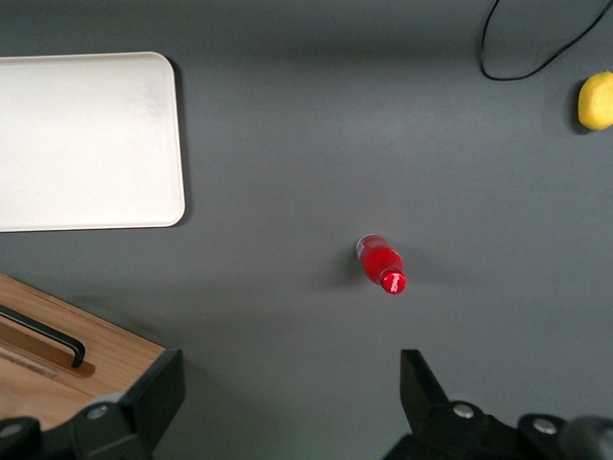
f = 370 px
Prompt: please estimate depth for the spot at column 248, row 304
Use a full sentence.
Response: The distance between the lens and the spot at column 248, row 304 is 62.8 centimeters.

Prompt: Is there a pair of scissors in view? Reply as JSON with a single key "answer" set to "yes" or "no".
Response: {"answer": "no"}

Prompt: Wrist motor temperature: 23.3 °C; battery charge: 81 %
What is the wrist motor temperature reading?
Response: 23.3 °C

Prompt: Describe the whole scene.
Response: A grey surface holds a white rectangular tray, a small red bottle, a yellow object at the right edge and a black cable near the top right. At the lower left is a wooden piece with a black handle. Dark gripper parts show along the bottom edge.

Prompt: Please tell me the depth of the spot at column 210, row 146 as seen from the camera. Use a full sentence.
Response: The distance from the camera to the spot at column 210, row 146 is 58.4 centimeters.

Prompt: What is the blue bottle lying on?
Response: The bottle is red; it's on a grey surface.

